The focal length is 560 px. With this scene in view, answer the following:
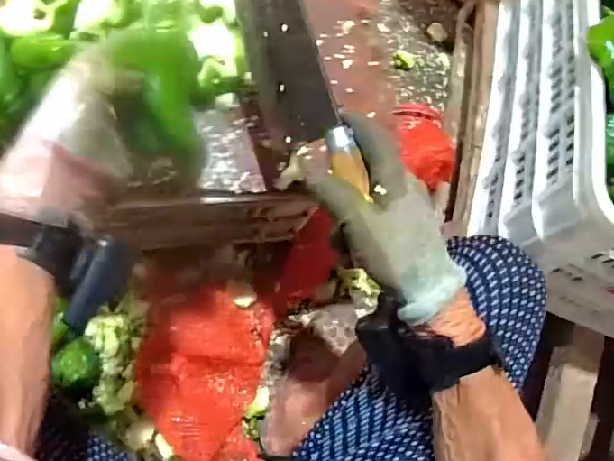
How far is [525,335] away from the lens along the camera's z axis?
1.369 ft

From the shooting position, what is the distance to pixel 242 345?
69.0cm

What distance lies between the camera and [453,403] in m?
0.357

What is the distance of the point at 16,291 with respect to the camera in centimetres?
28.9

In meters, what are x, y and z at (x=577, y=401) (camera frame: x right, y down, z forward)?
(0.393, 0.237, 0.695)

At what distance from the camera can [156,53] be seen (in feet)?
1.193

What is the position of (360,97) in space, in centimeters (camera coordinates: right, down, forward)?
(5.8, -13.5, 56.1)

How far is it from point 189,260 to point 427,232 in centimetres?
44.3

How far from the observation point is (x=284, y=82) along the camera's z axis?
415mm

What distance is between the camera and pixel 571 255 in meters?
0.539

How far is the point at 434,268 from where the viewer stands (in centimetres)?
35.1

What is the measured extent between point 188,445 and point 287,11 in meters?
0.497

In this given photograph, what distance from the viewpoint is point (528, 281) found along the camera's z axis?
42.4 cm

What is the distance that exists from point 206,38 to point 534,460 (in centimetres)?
45.8

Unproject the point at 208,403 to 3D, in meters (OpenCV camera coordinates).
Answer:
(-0.115, 0.212, 0.649)
